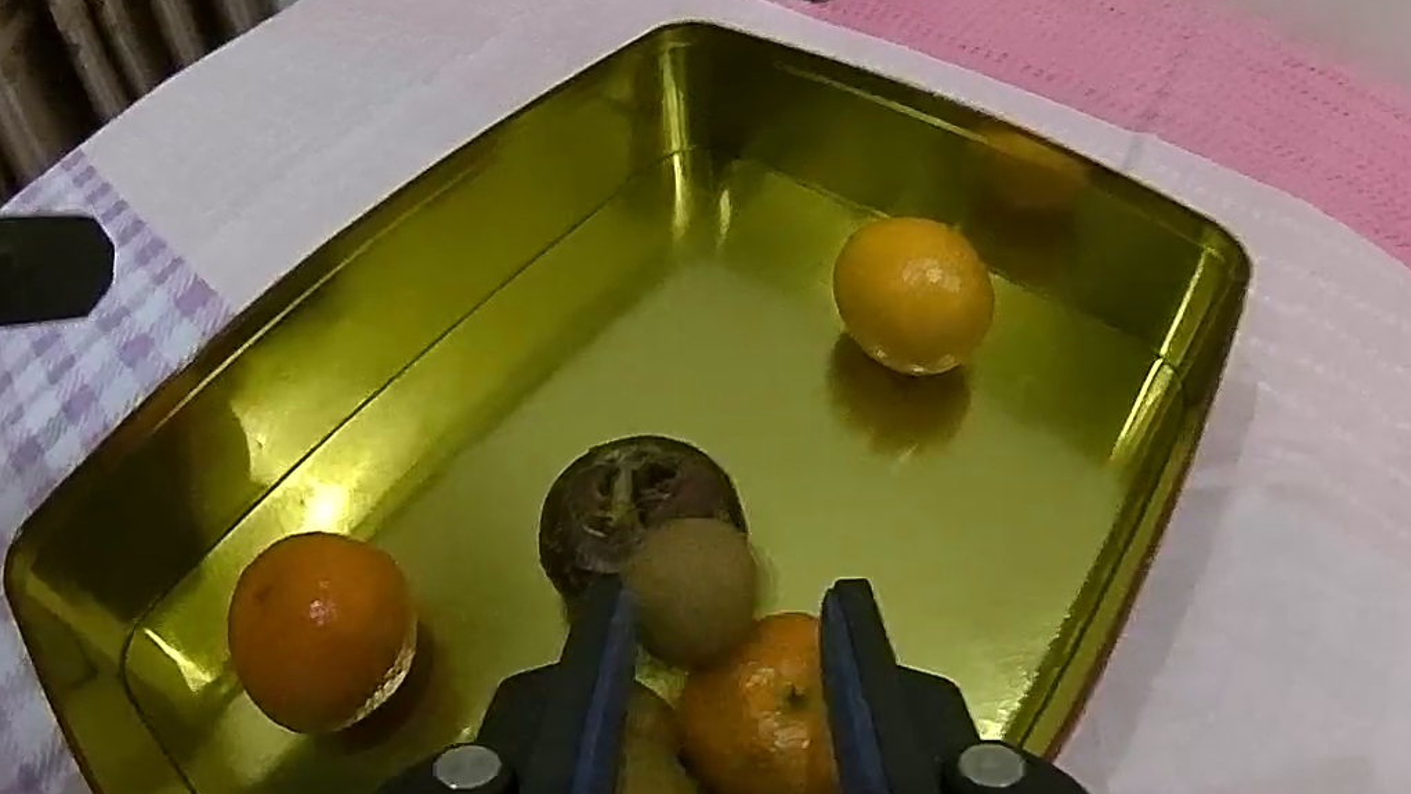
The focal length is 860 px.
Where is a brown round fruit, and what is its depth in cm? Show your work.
Position in the image: (690, 591)
Opposite edges: (676, 520), (718, 662)
Size in pixels = √((718 - 676)² + (662 - 520)²) = 148 px
Actual size ≈ 2.5 cm
Depth = focal length × actual size / size in pixels = 860 × 2.5 / 148 = 14.5 cm
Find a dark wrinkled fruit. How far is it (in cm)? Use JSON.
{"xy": [641, 508], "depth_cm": 16.1}
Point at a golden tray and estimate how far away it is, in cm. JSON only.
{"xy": [483, 224], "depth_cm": 21.7}
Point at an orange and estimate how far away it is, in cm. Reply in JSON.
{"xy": [766, 715], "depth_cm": 13.0}
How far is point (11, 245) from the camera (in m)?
0.099
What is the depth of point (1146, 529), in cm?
13.4
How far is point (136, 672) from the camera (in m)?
0.162
